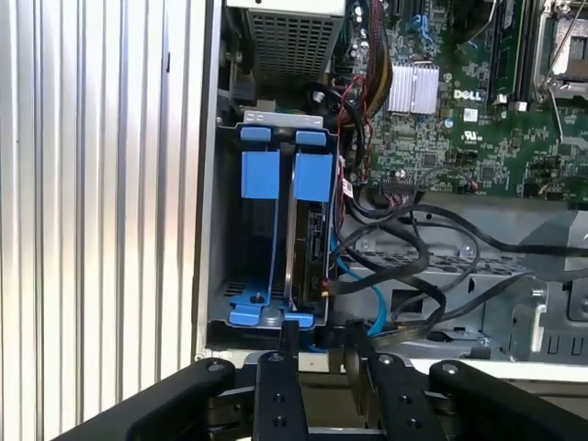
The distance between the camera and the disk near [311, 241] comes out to 210 mm.
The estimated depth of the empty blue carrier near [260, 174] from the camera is 203 mm.
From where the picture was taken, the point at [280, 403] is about 93 mm away.
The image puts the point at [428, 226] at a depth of 360 mm.
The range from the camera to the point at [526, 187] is 346 mm.
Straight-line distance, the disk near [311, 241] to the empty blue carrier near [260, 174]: 48 mm.
